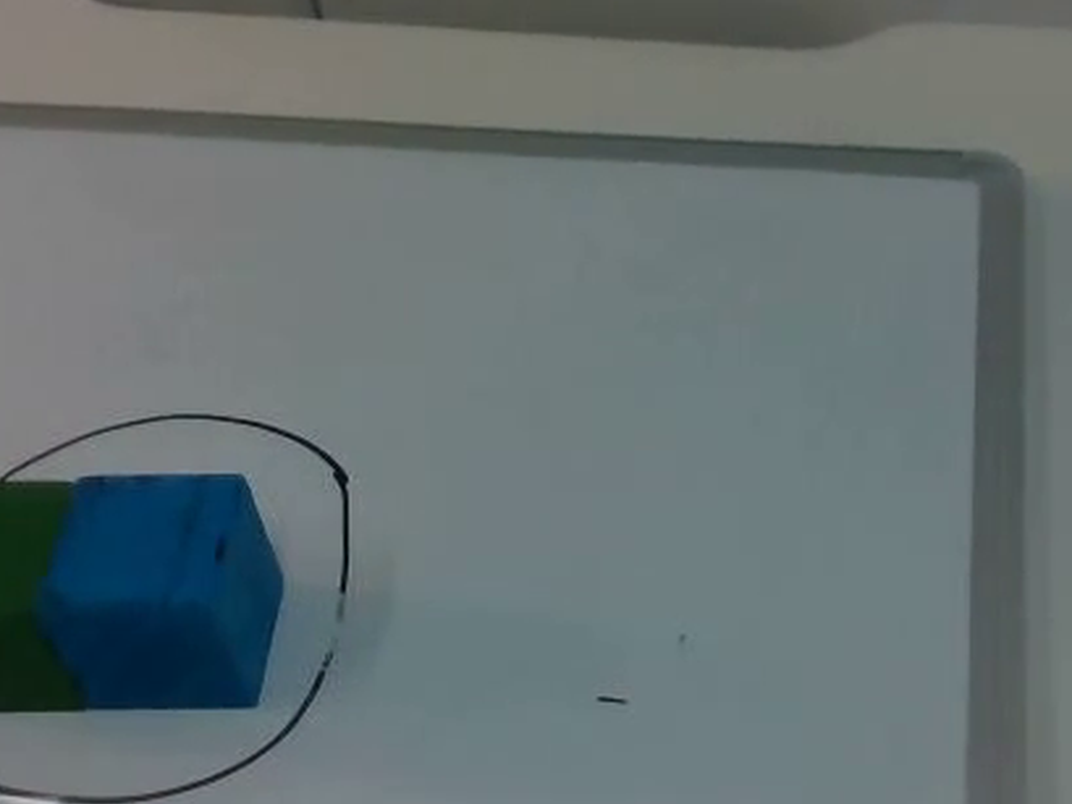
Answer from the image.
Test: the blue cube width greater than 10 cm?
A: No
B: Yes
A
How far is the blue cube from me, looking through this camera?
A: 19.7 cm
B: 43.2 cm
B
